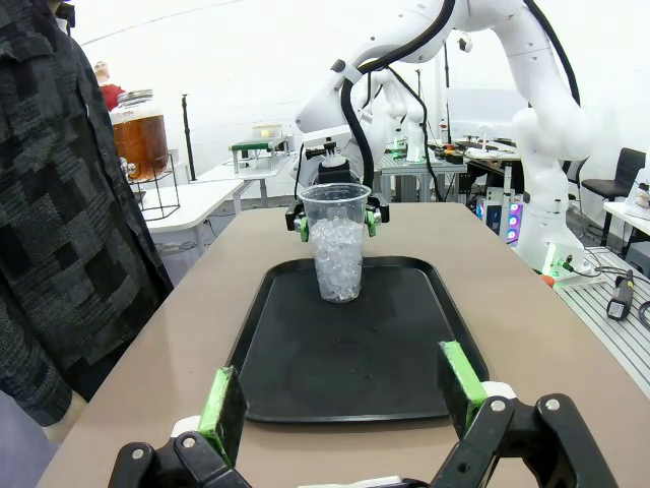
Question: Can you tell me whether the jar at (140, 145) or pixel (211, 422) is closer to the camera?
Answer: Pixel (211, 422).

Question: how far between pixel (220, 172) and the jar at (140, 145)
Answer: 164.6cm.

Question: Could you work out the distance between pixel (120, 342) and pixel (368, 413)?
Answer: 38.2cm.

